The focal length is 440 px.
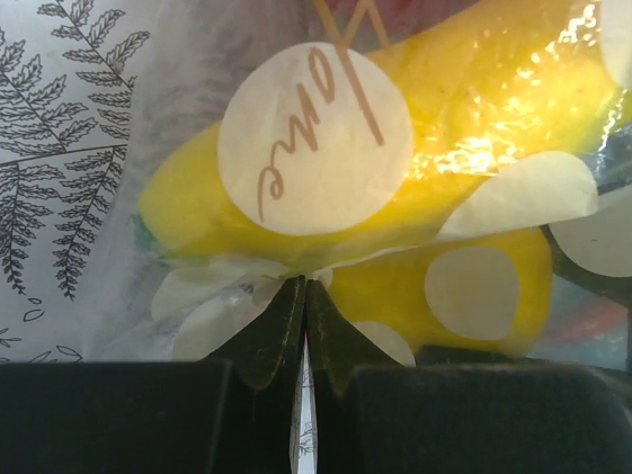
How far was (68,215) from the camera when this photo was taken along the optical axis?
0.12 m

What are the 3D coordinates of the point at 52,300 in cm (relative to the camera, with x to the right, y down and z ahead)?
(-7.5, 1.8, 12.3)

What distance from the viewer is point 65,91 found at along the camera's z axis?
108 mm

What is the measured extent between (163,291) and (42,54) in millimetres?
69

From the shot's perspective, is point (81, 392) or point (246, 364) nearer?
point (81, 392)

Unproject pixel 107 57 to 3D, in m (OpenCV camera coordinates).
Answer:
(-0.053, -0.046, 0.111)

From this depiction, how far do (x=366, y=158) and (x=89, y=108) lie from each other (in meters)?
0.07

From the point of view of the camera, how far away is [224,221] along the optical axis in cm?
10.8

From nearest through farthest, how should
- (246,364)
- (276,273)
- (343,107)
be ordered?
(246,364), (343,107), (276,273)

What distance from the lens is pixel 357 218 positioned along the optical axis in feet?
0.34

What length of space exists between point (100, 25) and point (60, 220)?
0.05 metres

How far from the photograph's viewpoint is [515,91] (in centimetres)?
9.6

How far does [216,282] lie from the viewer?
130 mm

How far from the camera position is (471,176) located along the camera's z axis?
3.92 inches

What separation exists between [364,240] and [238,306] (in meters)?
0.05

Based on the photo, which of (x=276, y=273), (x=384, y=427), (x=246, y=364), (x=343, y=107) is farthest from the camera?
(x=276, y=273)

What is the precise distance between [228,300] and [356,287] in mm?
40

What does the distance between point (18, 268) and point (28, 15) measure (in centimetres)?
6.3

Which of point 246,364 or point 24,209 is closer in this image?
point 246,364

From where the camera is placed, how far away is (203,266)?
0.408 feet

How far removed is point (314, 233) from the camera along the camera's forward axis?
104mm

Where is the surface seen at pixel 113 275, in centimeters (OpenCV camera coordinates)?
(-6.0, 1.1, 12.9)

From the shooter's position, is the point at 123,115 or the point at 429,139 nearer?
the point at 429,139
